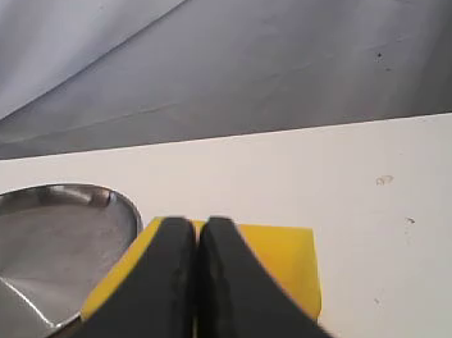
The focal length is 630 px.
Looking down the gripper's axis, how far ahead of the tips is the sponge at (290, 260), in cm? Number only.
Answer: 23.5
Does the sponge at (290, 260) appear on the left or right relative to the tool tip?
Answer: right
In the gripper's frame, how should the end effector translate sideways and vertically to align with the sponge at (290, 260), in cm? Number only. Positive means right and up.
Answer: (6.4, -14.6)
